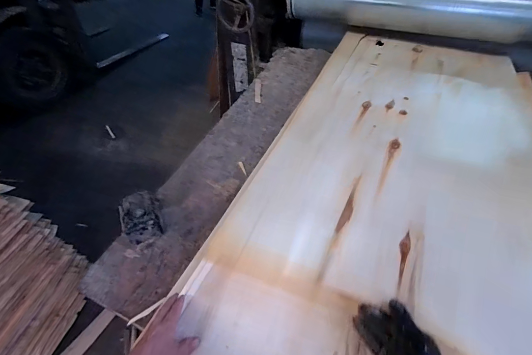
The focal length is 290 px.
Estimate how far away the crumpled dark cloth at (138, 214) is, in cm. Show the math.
Endpoints: (140, 191), (140, 244)
Actual size ≈ 12.9 cm
Size in pixels = 244 − 191 = 53 px
Distance from the camera = focal length × actual size ÷ size in pixels = 290 × 12.9 ÷ 53 = 70.6 cm
